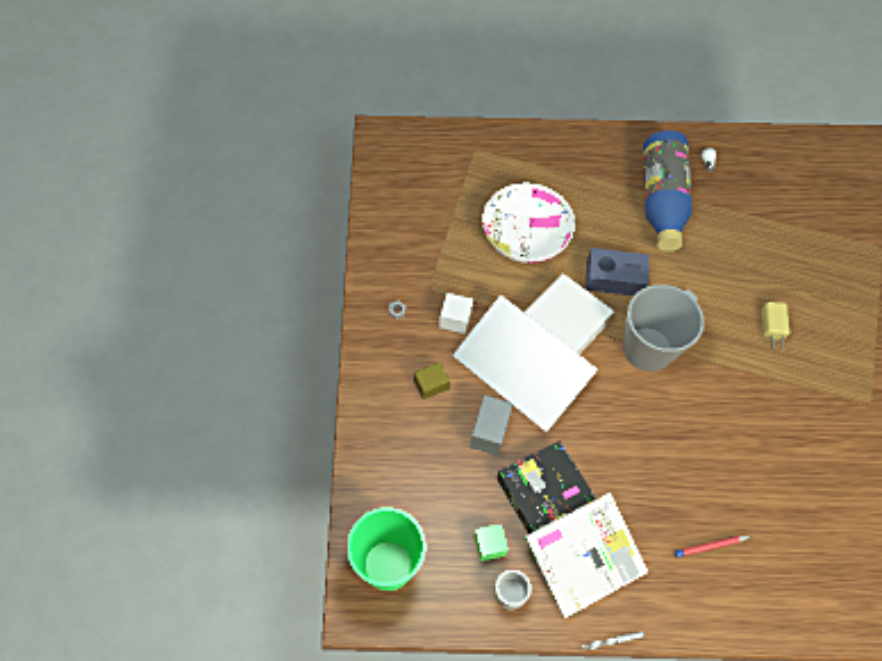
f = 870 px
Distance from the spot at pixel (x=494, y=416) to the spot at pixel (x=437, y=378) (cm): 8.4 cm
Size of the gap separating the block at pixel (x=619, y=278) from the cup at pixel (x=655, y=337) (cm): 3.8 cm
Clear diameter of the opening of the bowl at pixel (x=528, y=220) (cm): 11.4 cm
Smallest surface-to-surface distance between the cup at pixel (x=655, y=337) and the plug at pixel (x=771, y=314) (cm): 11.0 cm
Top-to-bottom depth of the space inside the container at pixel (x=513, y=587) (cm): 2.9 cm
